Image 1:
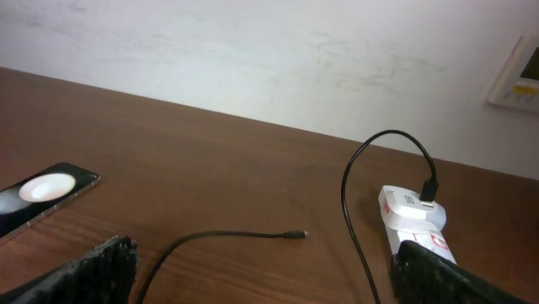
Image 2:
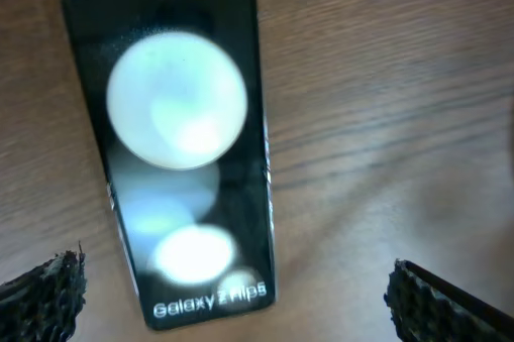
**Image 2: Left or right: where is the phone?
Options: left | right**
left

